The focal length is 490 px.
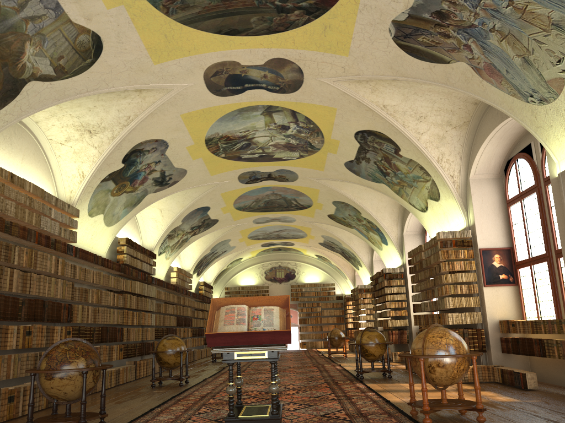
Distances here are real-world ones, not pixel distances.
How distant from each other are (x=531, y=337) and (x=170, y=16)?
11002mm

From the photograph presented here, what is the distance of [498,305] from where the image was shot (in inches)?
491

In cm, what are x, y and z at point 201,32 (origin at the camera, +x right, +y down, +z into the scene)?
(-166, -386, 998)

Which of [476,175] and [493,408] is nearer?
[493,408]

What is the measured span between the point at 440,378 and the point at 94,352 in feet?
17.7

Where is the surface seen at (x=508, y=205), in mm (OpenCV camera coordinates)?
(5913, -422, 12803)

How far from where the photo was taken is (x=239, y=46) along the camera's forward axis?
10.6 metres

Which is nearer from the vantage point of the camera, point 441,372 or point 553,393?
point 441,372

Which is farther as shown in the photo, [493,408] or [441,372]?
[493,408]

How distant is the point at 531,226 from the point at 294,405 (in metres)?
7.12

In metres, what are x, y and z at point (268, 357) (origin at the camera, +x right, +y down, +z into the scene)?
(-0.21, 2.02, 7.27)

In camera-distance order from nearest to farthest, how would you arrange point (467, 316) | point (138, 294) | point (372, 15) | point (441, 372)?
point (441, 372), point (372, 15), point (467, 316), point (138, 294)

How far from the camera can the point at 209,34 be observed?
1011 cm

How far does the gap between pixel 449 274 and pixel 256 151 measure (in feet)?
24.7

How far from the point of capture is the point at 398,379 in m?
13.3

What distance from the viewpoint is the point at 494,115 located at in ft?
37.8

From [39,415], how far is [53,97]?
6317 millimetres

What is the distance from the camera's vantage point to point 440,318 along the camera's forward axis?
519 inches

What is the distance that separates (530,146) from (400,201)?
591 centimetres

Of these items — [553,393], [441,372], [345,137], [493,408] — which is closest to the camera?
[441,372]

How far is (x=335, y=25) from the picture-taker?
967 cm

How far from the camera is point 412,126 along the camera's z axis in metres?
12.7

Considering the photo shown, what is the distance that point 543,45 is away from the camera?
7.61 metres
